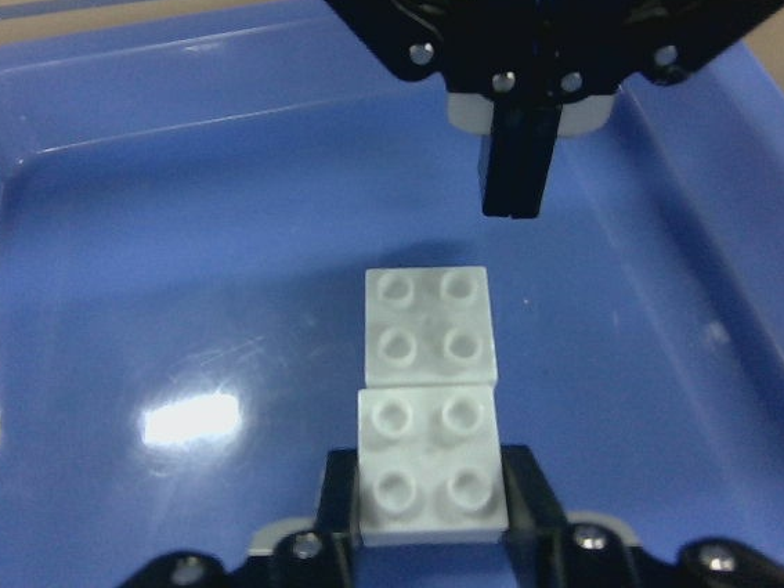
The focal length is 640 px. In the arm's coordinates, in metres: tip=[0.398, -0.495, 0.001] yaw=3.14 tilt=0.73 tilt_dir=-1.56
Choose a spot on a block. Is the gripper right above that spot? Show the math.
Block: at (427, 314)
Going straight down, the gripper lands at: (427, 487)
Gap right in the picture ≈ 0.002 m
Gap up in the picture ≈ 0.036 m
Picture right, in the arm's axes = (cos(yaw), sin(yaw)) = (cos(3.14), sin(3.14)) = (-1.000, 0.002)
Picture up, in the arm's axes = (-sin(yaw), cos(yaw)) = (-0.002, -1.000)
Move = gap right × picture right + gap up × picture up = 0.002 × (-1.000, 0.002) + 0.036 × (-0.002, -1.000) = (-0.002, -0.036) m
Target = tip + move = (0.398, -0.495) + (-0.002, -0.036) = (0.396, -0.531) m
Length of the move = √((-0.002)² + (-0.036)²) = 0.036 m
Lined up (within 0.02 m)? 0.036 ≥ 0.02, so no
